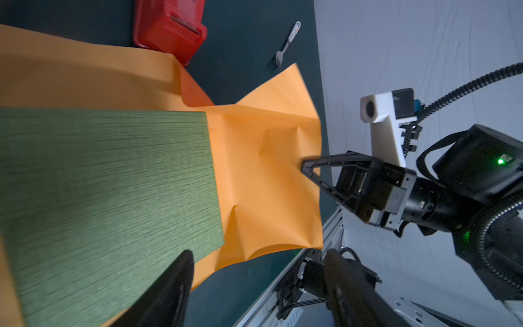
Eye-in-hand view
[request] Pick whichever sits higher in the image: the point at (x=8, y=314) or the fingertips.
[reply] the fingertips
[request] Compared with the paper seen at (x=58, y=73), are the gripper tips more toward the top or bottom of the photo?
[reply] bottom
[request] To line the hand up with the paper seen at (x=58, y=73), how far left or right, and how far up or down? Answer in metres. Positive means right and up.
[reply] -0.172, 0.078
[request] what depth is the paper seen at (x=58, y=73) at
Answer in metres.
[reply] 0.159
